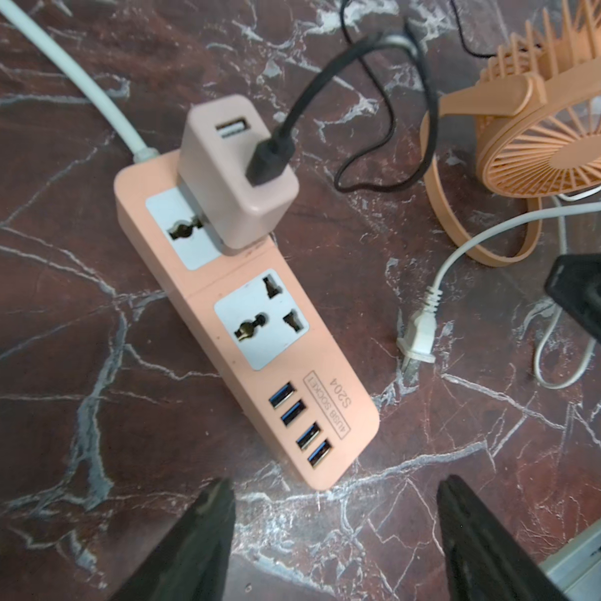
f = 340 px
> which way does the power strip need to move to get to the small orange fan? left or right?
Right.
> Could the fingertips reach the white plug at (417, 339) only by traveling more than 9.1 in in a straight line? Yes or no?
No.
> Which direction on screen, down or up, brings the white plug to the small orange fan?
Up.
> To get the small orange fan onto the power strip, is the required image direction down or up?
Down.
